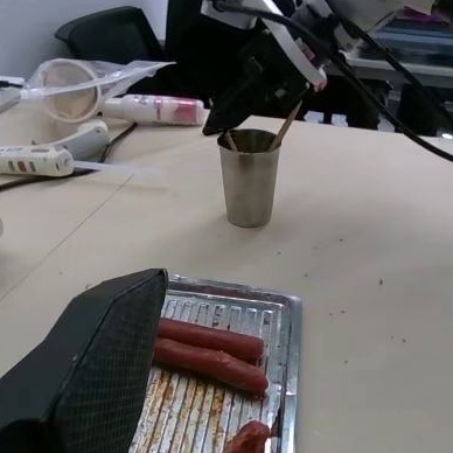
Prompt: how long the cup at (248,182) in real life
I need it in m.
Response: That's around 0.093 m.

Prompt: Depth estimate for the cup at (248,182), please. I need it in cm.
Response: Roughly 42.5 cm.

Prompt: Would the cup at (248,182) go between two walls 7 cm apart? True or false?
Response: True.

